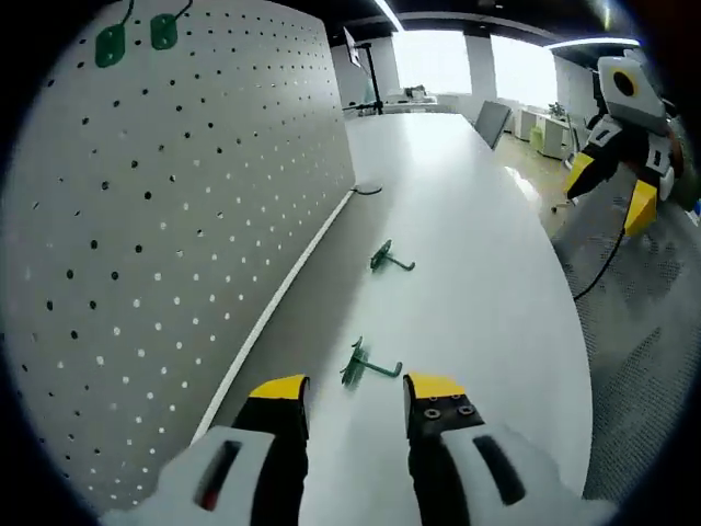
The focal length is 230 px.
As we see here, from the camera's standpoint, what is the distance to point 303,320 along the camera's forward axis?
0.235m

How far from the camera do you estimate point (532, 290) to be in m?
0.203

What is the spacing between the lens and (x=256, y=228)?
21.8 cm

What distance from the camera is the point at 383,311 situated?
227mm

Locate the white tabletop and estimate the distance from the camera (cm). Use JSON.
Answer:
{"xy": [482, 285], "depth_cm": 22.5}

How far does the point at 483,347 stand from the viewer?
6.87 inches

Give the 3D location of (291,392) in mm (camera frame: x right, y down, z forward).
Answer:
(-26, 53, 86)

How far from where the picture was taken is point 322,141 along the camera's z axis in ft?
1.031

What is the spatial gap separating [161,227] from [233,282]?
0.296 ft

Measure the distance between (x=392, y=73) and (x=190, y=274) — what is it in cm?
579.9

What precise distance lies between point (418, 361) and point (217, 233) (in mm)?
203

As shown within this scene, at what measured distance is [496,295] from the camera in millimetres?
212

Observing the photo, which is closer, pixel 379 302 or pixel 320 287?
pixel 379 302

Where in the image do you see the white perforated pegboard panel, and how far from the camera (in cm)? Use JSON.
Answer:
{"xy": [186, 219], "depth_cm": 14.0}

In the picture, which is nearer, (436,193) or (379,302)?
(379,302)

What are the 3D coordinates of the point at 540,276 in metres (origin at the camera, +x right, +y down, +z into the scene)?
(0.225, 0.011, 0.214)

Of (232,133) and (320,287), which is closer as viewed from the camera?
(232,133)

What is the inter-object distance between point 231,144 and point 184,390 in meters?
0.218

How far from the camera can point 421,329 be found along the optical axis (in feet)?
0.670
